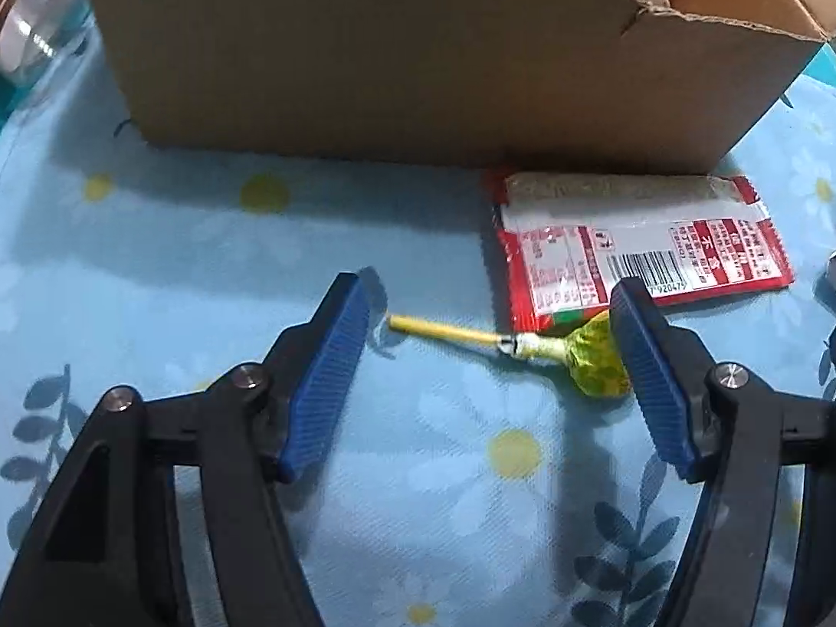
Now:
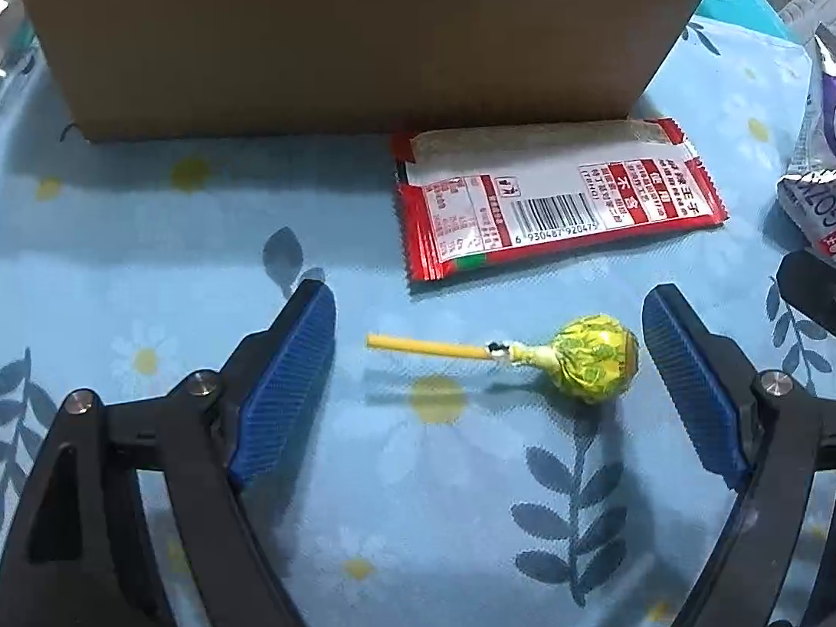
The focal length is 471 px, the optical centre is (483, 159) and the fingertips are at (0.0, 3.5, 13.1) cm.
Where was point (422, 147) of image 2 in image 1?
[517, 190]
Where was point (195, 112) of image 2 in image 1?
[268, 123]
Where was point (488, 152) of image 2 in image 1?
[584, 201]
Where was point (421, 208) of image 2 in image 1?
[518, 257]
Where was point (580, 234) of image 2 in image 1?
[670, 293]
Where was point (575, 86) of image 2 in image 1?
[668, 140]
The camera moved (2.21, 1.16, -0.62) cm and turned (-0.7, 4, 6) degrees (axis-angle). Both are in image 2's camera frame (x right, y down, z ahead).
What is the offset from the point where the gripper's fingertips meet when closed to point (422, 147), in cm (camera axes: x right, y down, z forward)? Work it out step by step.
Match in image 1: (517, 190)
Lens distortion: small
With the camera's turn undone = (517, 190) rotated by (0.7, -4, -6) degrees = (487, 182)
Shift in x = 487 − 422 = 65 px
Pixels from centre = 487 − 483 = 4 px
Depth = (focal length × move right − pixels from centre × move ahead) / shift = (471 × 2.21 − 4 × (-0.62)) / 65 = (1040.91 − (-2.48)) / 65 = 1043.39 / 65 = 16.1 cm
Right of the camera = (x − centre x) × depth / focal length = (422 − 483) × 16.1 / 471 = -2.1 cm
Down from the camera = (y − centre y) × depth / focal length = (147 − 159) × 16.1 / 471 = -0.4 cm
Offset = (right, down, depth) − fingertips = (-2.1, -0.4, 16.1) − (0.0, 3.5, 13.1) = (-2.1, -3.9, 3.0) cm
Is that point where the fingertips would close? no
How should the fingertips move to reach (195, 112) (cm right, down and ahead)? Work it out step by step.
Match in image 1: (268, 123)
Lens distortion: too large to triangulate
Depth ≈ 13.6 cm
Right of the camera ≈ -9.7 cm
Down from the camera ≈ -1.6 cm
Offset = (right, down, depth) − fingertips = (-9.7, -1.6, 13.6) − (0.0, 3.5, 13.1) = (-9.7, -5.1, 0.5) cm
Is that point where the fingertips would close? no
